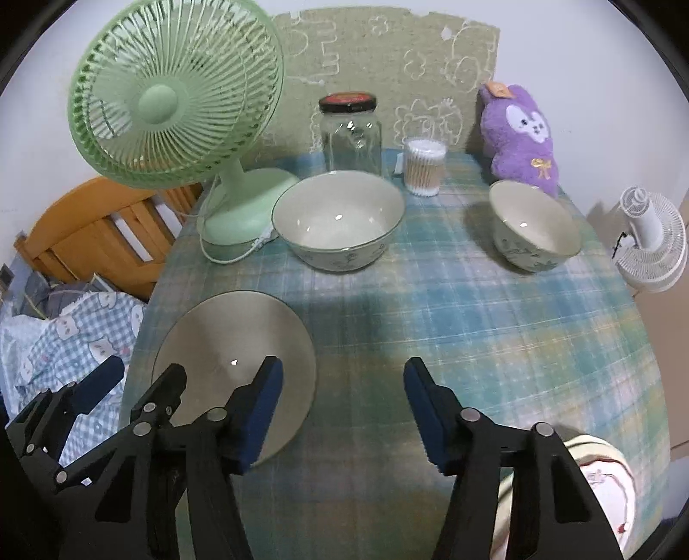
the depth at the flat grey plate at x=233, y=328, in m? Use a full sentence.
The depth at the flat grey plate at x=233, y=328 is 0.191 m.

closer to camera: the purple plush at x=521, y=134 or the spot at x=485, y=495? Use a full sentence.
Looking at the purple plush at x=521, y=134 and the spot at x=485, y=495, the camera sits closer to the spot at x=485, y=495.

How far is the smaller patterned bowl at x=534, y=224 from me, looking through this camera, in m? Use a full sentence.
The range from the camera to the smaller patterned bowl at x=534, y=224 is 0.260 m.

Please determine how far apart the large white bowl at x=340, y=216 and the flat grey plate at x=233, y=328 are. (Unit: m) Use a full sentence.
The large white bowl at x=340, y=216 and the flat grey plate at x=233, y=328 sit about 0.167 m from each other.

